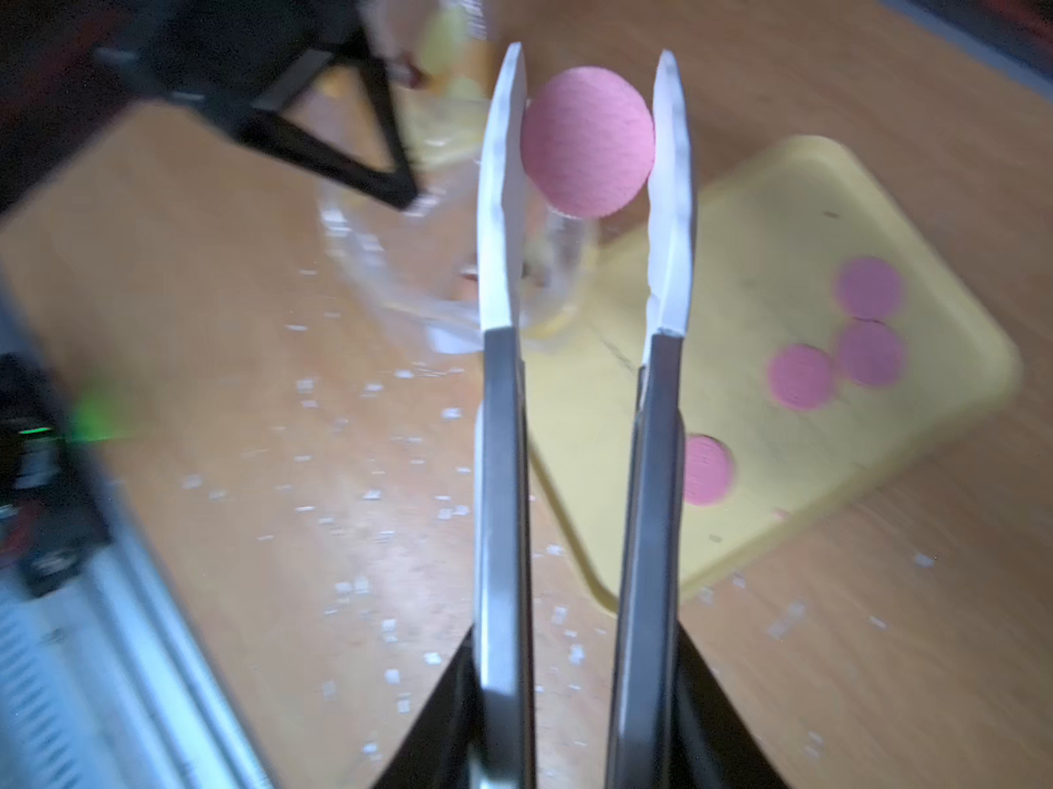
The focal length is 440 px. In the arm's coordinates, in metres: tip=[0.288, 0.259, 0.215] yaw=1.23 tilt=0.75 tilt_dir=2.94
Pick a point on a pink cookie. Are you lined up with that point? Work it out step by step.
Pink cookie: at (588, 121)
Going straight down, the gripper lands at: (566, 642)
Offset right in the picture ≈ 0.006 m
Offset up in the picture ≈ 0.111 m
Picture right, in the arm's axes = (cos(yaw), sin(yaw)) = (cos(1.23), sin(1.23)) = (0.334, 0.942)
Picture up, in the arm's axes = (-sin(yaw), cos(yaw)) = (-0.942, 0.334)
Move = offset right · picture right + offset up · picture up = 0.006 · (0.334, 0.942) + 0.111 · (-0.942, 0.334) = (-0.103, 0.043) m
New position = tip + move = (0.288, 0.259) + (-0.103, 0.043) = (0.185, 0.302) m
Length of the move = √((-0.103)² + 0.043²) = 0.112 m
Lined up (within 0.02 m)? 0.112 ≥ 0.02, so no
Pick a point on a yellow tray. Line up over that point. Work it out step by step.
Yellow tray: at (799, 212)
Going straight down, the gripper lands at: (566, 642)
Offset right in the picture ≈ 0.148 m
Offset up in the picture ≈ 0.233 m
Picture right, in the arm's axes = (cos(yaw), sin(yaw)) = (cos(1.23), sin(1.23)) = (0.334, 0.942)
Picture up, in the arm's axes = (-sin(yaw), cos(yaw)) = (-0.942, 0.334)
Move = offset right · picture right + offset up · picture up = 0.148 · (0.334, 0.942) + 0.233 · (-0.942, 0.334) = (-0.170, 0.217) m
New position = tip + move = (0.288, 0.259) + (-0.170, 0.217) = (0.118, 0.476) m
Length of the move = √((-0.170)² + 0.217²) = 0.276 m
Already lined up (within 0.02 m)? 0.276 ≥ 0.02, so no
